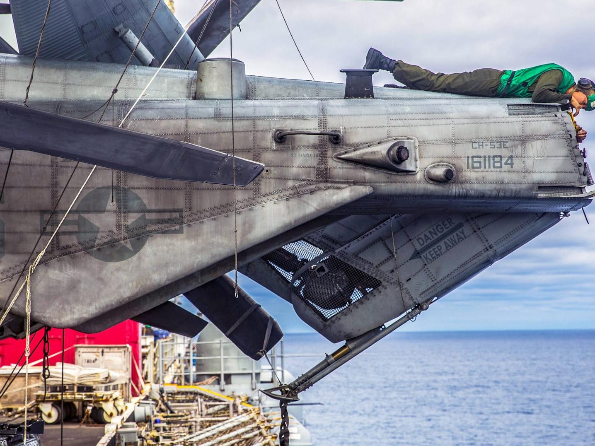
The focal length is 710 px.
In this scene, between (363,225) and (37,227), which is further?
(363,225)

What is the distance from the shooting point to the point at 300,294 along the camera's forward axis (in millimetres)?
11896

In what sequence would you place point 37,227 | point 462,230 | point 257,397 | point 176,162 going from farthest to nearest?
point 257,397
point 462,230
point 37,227
point 176,162

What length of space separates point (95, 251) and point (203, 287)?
2.42m

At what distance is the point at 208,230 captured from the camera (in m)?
10.3

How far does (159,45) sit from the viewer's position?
483 inches

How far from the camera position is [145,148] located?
7.91 meters

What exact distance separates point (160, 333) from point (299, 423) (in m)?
8.30

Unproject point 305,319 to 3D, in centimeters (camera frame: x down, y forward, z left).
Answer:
(162, 1197, -14)

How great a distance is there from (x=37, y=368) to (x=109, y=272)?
37.2 ft

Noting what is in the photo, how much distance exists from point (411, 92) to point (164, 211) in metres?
4.61

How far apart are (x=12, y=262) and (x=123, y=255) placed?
5.11 ft

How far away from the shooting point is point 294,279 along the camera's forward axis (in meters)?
11.9

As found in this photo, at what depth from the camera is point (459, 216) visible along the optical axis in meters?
11.9

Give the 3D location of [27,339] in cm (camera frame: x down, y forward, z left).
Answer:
(149, 901, 347)

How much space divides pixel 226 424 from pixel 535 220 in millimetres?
12334

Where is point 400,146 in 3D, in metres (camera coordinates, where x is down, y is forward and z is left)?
(-1.12, 10.42, -1.50)

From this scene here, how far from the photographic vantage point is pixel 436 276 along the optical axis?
38.7 feet

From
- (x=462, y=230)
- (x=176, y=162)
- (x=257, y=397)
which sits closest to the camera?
(x=176, y=162)

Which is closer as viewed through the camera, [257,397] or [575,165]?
[575,165]

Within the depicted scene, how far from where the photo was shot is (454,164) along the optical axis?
1074cm

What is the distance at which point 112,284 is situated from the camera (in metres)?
9.97
